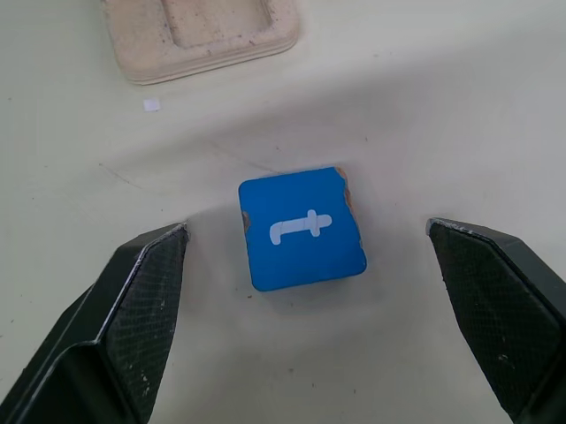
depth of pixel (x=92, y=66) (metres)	0.115
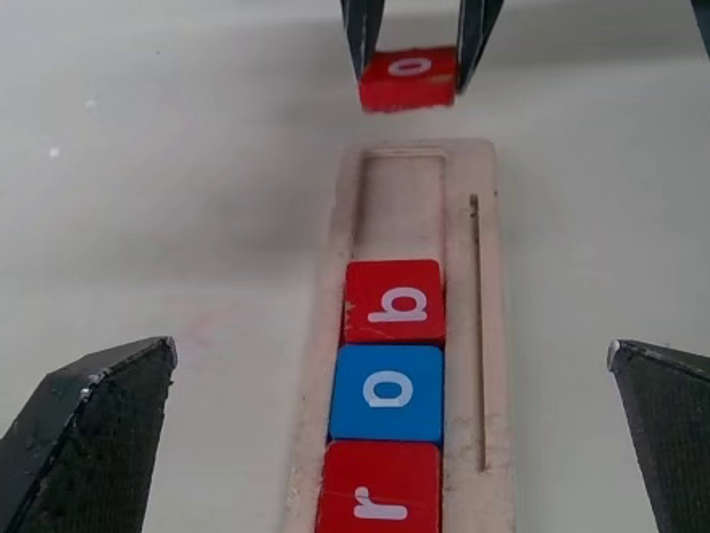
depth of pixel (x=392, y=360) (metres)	0.184
